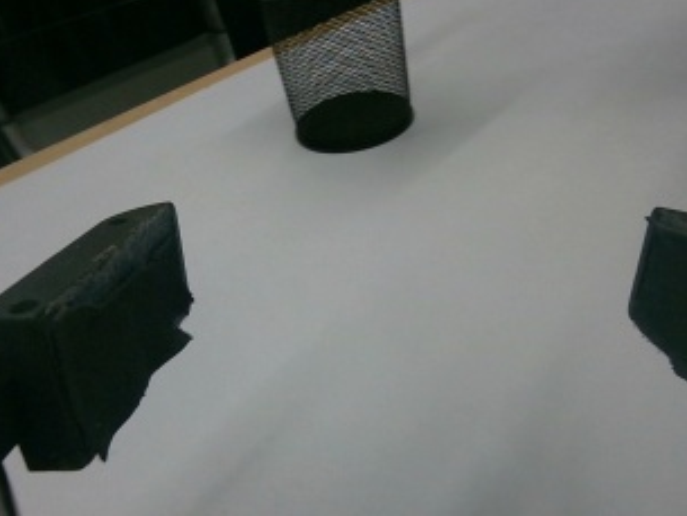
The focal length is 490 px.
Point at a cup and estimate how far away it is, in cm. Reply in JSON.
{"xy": [329, 14], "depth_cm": 26.5}
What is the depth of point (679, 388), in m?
0.153
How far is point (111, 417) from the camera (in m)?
0.070
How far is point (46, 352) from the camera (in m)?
0.060
